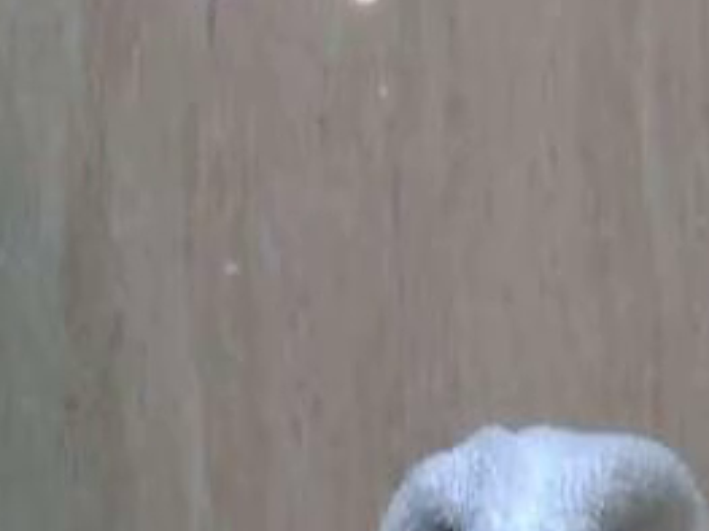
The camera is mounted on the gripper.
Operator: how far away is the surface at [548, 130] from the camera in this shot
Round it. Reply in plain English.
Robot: Approximately 42 cm.
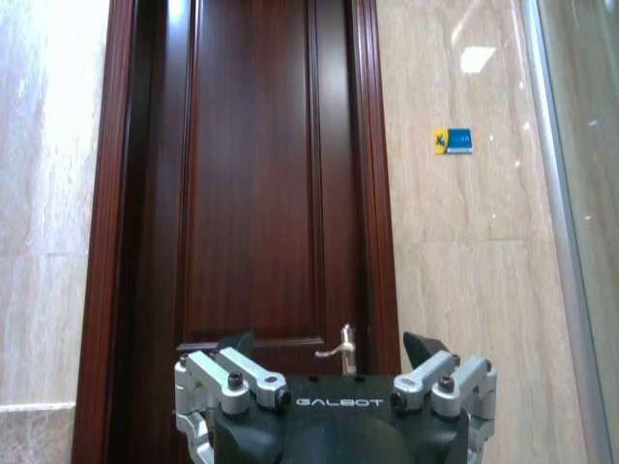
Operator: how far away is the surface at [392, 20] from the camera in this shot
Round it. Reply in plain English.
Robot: Approximately 102 cm.
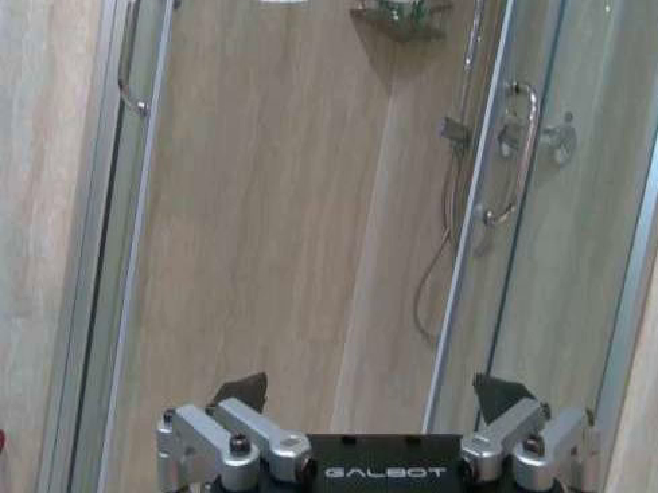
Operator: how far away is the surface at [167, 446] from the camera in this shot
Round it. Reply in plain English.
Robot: Approximately 16 cm.
